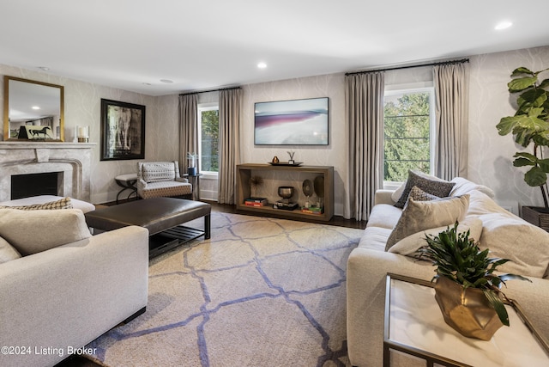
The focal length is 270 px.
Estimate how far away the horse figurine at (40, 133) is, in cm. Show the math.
Edge pixels: (32, 134), (50, 129)
Real size ~ 31.5 cm
Size in the image = sqrt((50 - 32)**2 + (134 - 129)**2) = 19 px
Distance = focal length * real size / size in the image = 270 * 31.5 / 19 = 447.6 cm
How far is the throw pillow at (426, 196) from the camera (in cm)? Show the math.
Edge pixels: (412, 187), (439, 199)
Real size ~ 26.5 cm
Size in the image = sqrt((439 - 412)**2 + (199 - 187)**2) = 30 px
Distance = focal length * real size / size in the image = 270 * 26.5 / 30 = 238.5 cm
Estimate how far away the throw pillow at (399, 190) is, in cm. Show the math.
Edge pixels: (406, 181), (392, 201)
Real size ~ 27.7 cm
Size in the image = sqrt((406 - 392)**2 + (201 - 181)**2) = 24 px
Distance = focal length * real size / size in the image = 270 * 27.7 / 24 = 311.6 cm
